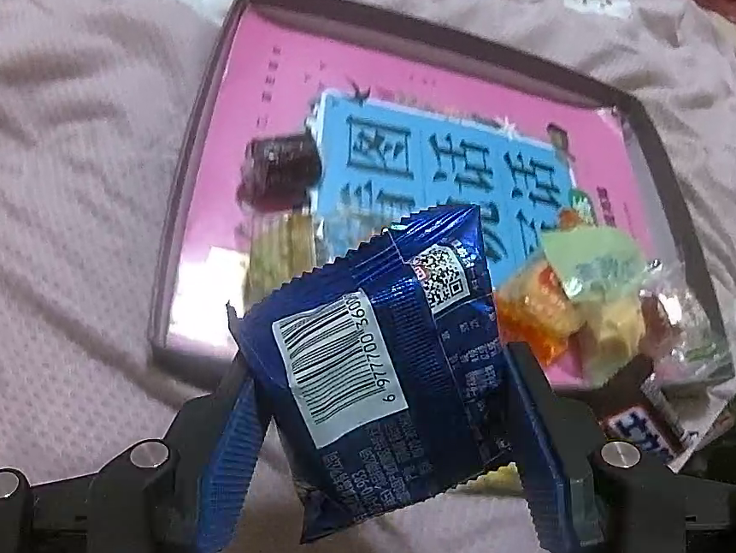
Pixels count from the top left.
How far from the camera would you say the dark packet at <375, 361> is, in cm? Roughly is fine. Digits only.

10

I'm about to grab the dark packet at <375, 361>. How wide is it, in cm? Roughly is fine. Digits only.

5

